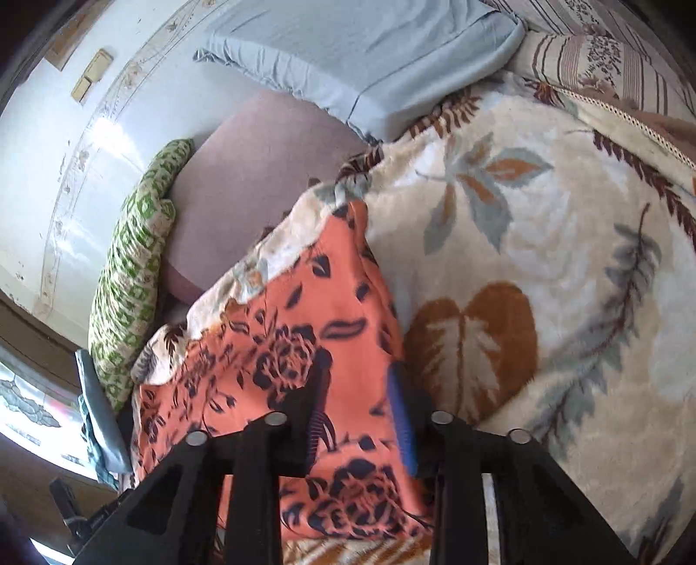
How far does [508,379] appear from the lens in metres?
0.147

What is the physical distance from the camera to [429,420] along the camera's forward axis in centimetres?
7.6

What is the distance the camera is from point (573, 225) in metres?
0.154

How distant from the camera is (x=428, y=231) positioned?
0.783 feet

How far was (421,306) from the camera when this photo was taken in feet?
0.691

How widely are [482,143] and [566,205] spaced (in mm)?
127

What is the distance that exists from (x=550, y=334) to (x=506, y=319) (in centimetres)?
3.6

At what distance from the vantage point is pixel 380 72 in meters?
0.233

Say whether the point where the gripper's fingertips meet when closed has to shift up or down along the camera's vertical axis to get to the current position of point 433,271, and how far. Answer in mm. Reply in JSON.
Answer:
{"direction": "up", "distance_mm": 58}

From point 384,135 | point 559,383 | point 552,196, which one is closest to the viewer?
point 559,383

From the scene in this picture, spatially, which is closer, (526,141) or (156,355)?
(526,141)

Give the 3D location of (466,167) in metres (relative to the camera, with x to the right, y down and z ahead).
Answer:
(0.114, -0.131, 0.229)

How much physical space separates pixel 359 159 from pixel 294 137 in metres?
0.129

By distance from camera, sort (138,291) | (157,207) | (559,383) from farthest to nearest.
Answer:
(138,291) → (157,207) → (559,383)

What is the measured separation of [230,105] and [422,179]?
59.1cm

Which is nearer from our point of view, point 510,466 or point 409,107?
point 510,466

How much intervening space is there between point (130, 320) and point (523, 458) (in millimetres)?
637

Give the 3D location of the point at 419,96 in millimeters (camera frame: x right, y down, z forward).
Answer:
(79, -239, 245)

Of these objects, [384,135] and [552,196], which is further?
[384,135]

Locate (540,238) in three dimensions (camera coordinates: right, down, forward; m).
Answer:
(0.149, -0.047, 0.170)

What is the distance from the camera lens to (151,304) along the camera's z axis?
45.9cm

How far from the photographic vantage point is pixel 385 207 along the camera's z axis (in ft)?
0.937

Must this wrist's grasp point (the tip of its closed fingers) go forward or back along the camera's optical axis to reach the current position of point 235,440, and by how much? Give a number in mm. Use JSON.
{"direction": "back", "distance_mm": 59}

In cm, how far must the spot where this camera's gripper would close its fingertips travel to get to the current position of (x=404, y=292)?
11.3

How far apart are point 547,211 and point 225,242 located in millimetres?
493

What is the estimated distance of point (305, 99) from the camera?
1.045 feet

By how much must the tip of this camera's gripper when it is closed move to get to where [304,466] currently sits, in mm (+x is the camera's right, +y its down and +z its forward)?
(-15, 12, -65)
